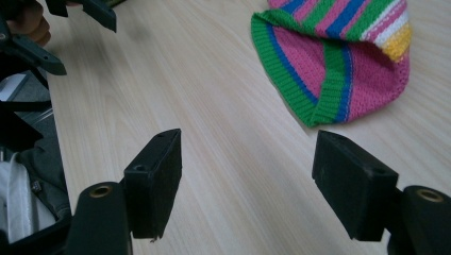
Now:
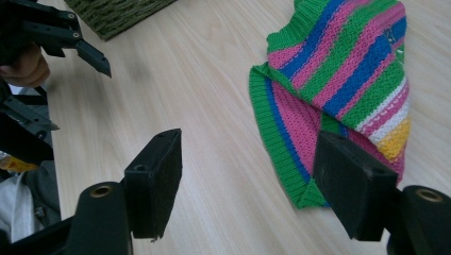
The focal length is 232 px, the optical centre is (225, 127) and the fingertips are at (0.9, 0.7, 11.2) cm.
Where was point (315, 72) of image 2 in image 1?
[316, 6]
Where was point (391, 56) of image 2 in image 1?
out of view
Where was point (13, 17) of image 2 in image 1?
out of view
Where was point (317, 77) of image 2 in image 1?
[317, 9]
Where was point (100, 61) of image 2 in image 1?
[107, 11]
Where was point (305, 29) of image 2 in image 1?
out of view
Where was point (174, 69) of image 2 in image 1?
[175, 28]
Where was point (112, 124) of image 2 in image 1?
[114, 80]
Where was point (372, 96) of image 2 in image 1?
[373, 8]
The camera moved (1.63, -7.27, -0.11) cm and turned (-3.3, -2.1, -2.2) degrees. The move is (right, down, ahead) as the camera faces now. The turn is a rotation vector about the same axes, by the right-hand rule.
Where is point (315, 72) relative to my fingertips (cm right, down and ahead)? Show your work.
In image 1: (316, 6)
Lens distortion: small
With the camera's turn undone = (316, 6) rotated by (3.3, 2.1, 2.2) degrees = (334, -10)
Shift in y = -10 - 72 = -82 px
Pixels from centre = -10 - 127 = -137 px
Depth = (focal length * move down - pixels from centre * move ahead) / shift = (232 * (-7.27) - (-137) * (-0.11)) / (-82) = (-1686.64 - 15.07) / (-82) = -1701.71 / (-82) = 20.8 cm
Right of the camera = (x - centre x) * depth / focal length = (315 - 225) * 20.8 / 232 = 8.1 cm
Down from the camera = (y - centre y) * depth / focal length = (72 - 127) * 20.8 / 232 = -4.9 cm
Offset = (right, down, depth) - fingertips = (8.1, -4.9, 20.8) - (0.9, 0.7, 11.2) = (7.2, -5.6, 9.6) cm
Between the fingers? no
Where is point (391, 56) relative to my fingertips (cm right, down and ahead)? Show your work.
In image 1: out of view, so can't triangulate
Depth ~ 16.7 cm
Right of the camera ~ 12.1 cm
Down from the camera ~ -5.1 cm
Offset = (right, down, depth) - fingertips = (12.1, -5.1, 16.7) - (0.9, 0.7, 11.2) = (11.2, -5.8, 5.5) cm
Between the fingers? no
